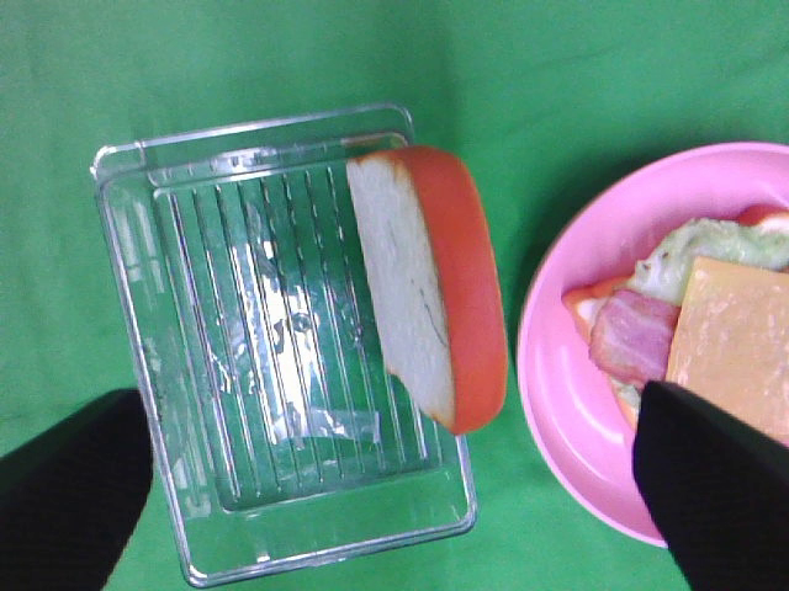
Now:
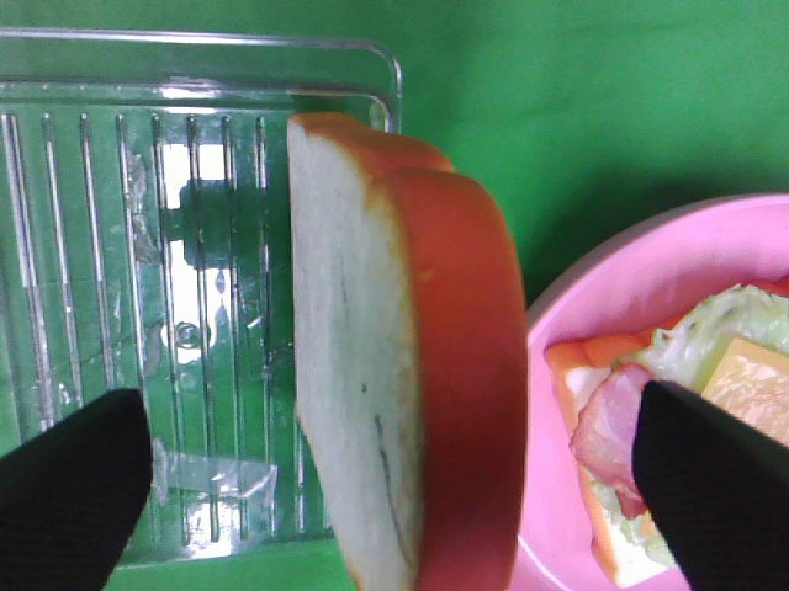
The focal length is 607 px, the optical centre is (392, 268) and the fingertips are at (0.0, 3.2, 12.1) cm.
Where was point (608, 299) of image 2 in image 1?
[602, 252]
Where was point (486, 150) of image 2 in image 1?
[484, 160]
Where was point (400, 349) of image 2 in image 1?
[421, 237]
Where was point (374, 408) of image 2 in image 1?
[418, 287]
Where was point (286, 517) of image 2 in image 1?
[391, 453]
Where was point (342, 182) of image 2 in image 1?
[380, 176]
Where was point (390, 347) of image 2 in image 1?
[416, 241]
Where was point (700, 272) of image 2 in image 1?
[671, 220]
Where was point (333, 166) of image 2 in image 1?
[374, 170]
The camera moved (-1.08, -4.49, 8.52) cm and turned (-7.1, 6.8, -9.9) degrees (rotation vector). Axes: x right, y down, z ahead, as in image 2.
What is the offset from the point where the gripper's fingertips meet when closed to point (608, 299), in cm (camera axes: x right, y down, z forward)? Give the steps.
In image 1: (602, 252)
Lens distortion: small
Without the rotation = (602, 252) rotated by (7.1, -6.8, 9.9) degrees = (532, 208)
Parallax in y = 208 - 299 = -91 px
Pixels from centre = 208 - 268 = -60 px
Depth = (focal length · move down - pixels from centre · move ahead) / parallax = (607 · (-4.49) - (-60) · 8.52) / (-91) = (-2725.43 - (-511.2)) / (-91) = -2214.23 / (-91) = 24.3 cm
Right of the camera = (x - centre x) · depth / focal length = (608 - 392) · 24.3 / 607 = 8.6 cm
Down from the camera = (y - centre y) · depth / focal length = (299 - 268) · 24.3 / 607 = 1.2 cm
Offset = (right, down, depth) - fingertips = (8.6, 1.2, 24.3) - (0.0, 3.2, 12.1) = (8.6, -2.0, 12.2) cm
Between the fingers? no
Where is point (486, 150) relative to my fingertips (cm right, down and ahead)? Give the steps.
In image 1: (484, 160)
Lens distortion: small
Without the rotation = (484, 160) rotated by (7.1, -6.8, 9.9) degrees = (437, 94)
Parallax in y = 94 - 150 = -56 px
Pixels from centre = 94 - 268 = -174 px
Depth = (focal length · move down - pixels from centre · move ahead) / parallax = (607 · (-4.49) - (-174) · 8.52) / (-56) = (-2725.43 - (-1482.48)) / (-56) = -1242.95 / (-56) = 22.2 cm
Right of the camera = (x - centre x) · depth / focal length = (486 - 392) · 22.2 / 607 = 3.4 cm
Down from the camera = (y - centre y) · depth / focal length = (150 - 268) · 22.2 / 607 = -4.3 cm
Offset = (right, down, depth) - fingertips = (3.4, -4.3, 22.2) - (0.0, 3.2, 12.1) = (3.4, -7.5, 10.1) cm
Between the fingers? no
